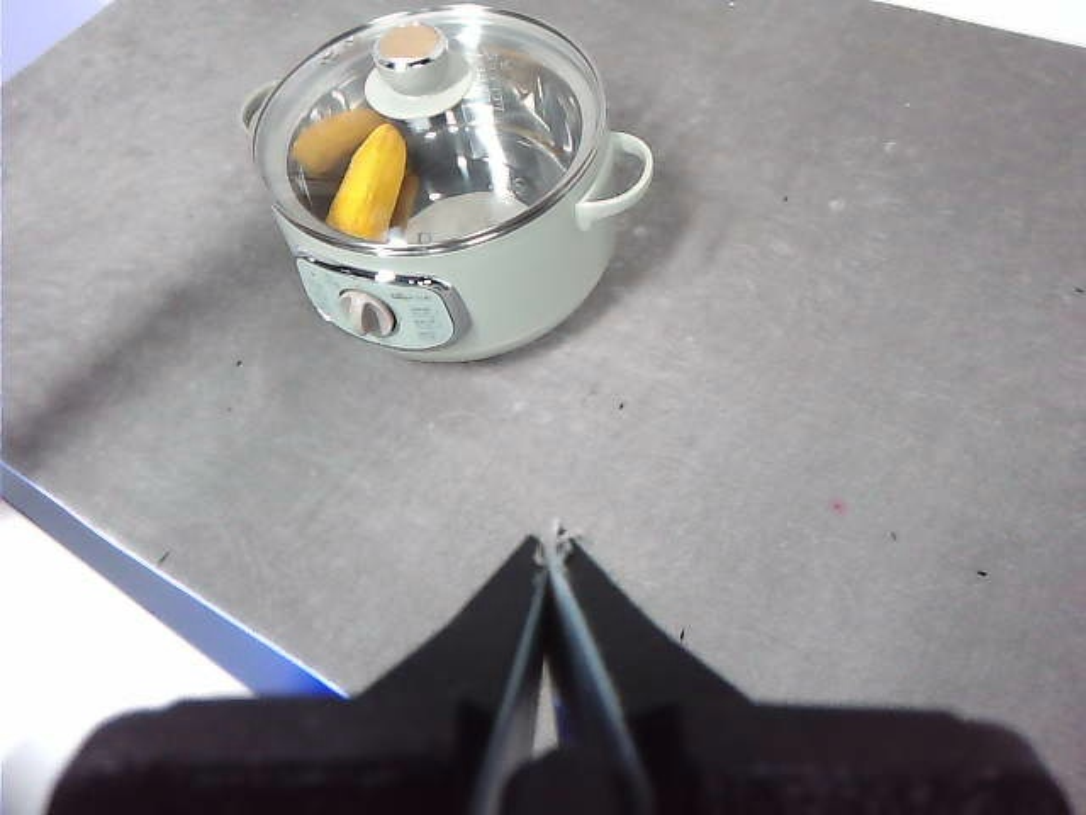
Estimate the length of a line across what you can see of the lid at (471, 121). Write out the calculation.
Actual size ≈ 23.4 cm
Edge pixels: (257, 164), (604, 95)
Apparent size = sqrt((604 - 257)^2 + (164 - 95)^2) = 354 px
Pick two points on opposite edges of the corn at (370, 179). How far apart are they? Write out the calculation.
Actual size ≈ 4.2 cm
Edge pixels: (347, 170), (402, 193)
Apparent size = sqrt((402 - 347)^2 + (193 - 170)^2) = 60 px
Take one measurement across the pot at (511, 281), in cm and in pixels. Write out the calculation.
Actual size ≈ 23.9 cm
Edge pixels: (300, 279), (599, 79)
Apparent size = sqrt((599 - 300)^2 + (279 - 79)^2) = 360 px
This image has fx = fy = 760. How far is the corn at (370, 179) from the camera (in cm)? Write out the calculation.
Depth = focal length * actual size / apparent size = 760 * 4.2 / 60 = 53.2 cm
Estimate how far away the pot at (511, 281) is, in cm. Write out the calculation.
Depth = focal length * actual size / apparent size = 760 * 23.9 / 360 = 50.5 cm
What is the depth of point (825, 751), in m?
0.054
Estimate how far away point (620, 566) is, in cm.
48.8
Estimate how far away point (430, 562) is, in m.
0.499
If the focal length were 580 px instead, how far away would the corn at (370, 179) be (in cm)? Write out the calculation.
Depth = focal length * actual size / apparent size = 580 * 4.2 / 60 = 40.6 cm
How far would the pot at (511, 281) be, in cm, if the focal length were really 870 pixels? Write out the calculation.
Depth = focal length * actual size / apparent size = 870 * 23.9 / 360 = 57.8 cm
